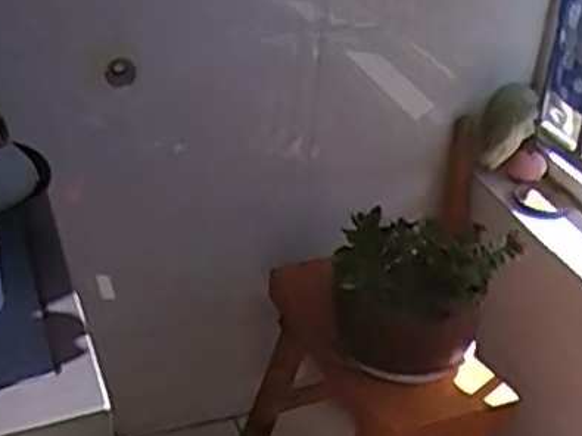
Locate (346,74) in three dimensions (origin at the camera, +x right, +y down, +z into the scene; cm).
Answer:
(10.2, -26.2, 165.7)

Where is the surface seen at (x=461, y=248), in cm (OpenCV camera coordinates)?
(26.3, 4.7, 139.7)

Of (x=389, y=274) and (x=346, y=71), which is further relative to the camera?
(x=346, y=71)

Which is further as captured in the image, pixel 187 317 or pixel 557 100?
pixel 187 317

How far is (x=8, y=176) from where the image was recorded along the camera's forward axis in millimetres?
954

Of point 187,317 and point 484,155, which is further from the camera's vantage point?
point 187,317

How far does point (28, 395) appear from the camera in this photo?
0.813 meters

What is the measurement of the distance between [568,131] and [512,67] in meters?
0.274

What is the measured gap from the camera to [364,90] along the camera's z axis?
1.740m

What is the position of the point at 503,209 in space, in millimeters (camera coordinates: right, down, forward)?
(406, -15, 1734)

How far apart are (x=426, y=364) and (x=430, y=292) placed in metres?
0.117

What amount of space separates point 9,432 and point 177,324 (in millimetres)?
1099

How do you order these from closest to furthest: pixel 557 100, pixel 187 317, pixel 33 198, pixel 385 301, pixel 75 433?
1. pixel 75 433
2. pixel 33 198
3. pixel 385 301
4. pixel 557 100
5. pixel 187 317

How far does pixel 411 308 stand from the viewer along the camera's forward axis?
1353mm

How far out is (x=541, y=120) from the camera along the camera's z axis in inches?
64.16

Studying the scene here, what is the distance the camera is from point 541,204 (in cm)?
170.3

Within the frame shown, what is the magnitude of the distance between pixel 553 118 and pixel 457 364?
51.9cm

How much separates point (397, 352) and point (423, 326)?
10.6cm

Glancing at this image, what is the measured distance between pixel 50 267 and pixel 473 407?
2.395 feet

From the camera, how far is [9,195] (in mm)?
960

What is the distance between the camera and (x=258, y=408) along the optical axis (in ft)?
6.003

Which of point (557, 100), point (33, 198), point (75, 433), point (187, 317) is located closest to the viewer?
point (75, 433)

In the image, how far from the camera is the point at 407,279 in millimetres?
1397
